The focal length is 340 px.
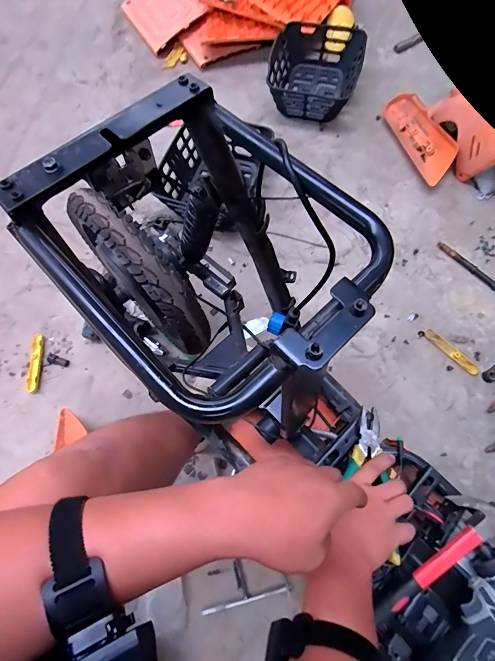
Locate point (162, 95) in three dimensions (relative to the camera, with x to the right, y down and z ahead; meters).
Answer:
(-0.081, -0.224, 0.329)

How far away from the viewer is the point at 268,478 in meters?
0.283

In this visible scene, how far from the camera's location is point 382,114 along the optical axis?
47.55 inches

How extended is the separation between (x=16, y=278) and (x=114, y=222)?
0.663 m

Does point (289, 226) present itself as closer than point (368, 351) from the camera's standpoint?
No

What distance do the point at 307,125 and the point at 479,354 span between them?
35.99 inches

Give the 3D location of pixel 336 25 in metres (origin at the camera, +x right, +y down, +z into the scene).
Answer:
(0.335, -1.151, 1.298)

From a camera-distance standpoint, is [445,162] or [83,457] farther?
[445,162]

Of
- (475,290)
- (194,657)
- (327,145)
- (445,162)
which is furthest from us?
(327,145)

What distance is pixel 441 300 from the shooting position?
93.7 centimetres

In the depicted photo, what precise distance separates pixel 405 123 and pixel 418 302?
2.176ft

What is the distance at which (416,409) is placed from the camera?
2.764 ft

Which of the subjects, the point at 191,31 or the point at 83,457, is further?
the point at 191,31

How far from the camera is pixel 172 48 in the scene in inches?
54.64

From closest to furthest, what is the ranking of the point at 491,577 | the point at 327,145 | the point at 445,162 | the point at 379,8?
the point at 491,577 → the point at 445,162 → the point at 327,145 → the point at 379,8

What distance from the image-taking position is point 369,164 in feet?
3.731

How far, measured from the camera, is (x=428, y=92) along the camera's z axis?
1278 millimetres

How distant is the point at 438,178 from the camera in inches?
40.64

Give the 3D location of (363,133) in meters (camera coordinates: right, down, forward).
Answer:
(0.401, -0.681, 1.191)

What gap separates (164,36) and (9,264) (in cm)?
112.0

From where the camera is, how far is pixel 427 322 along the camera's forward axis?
0.911 m

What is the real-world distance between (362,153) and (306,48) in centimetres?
51.1

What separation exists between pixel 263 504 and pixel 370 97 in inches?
56.74
